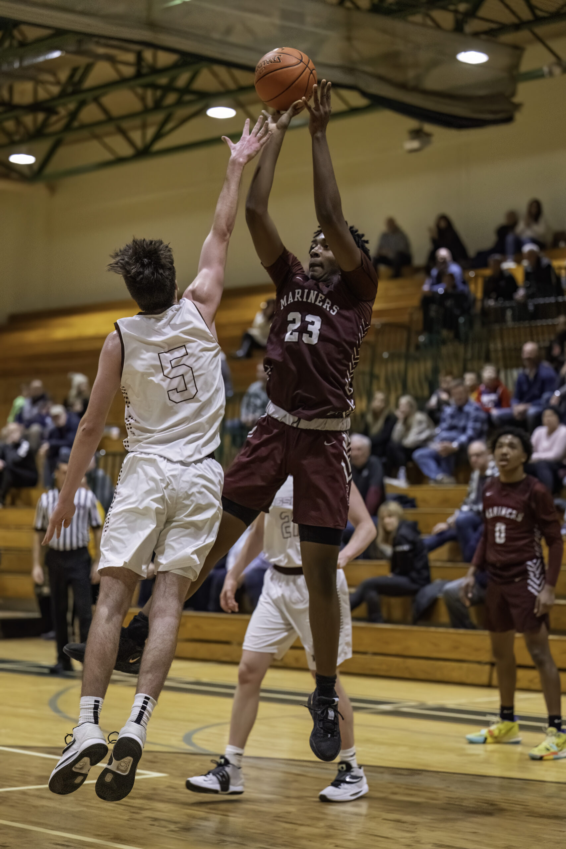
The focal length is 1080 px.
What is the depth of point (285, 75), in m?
4.27
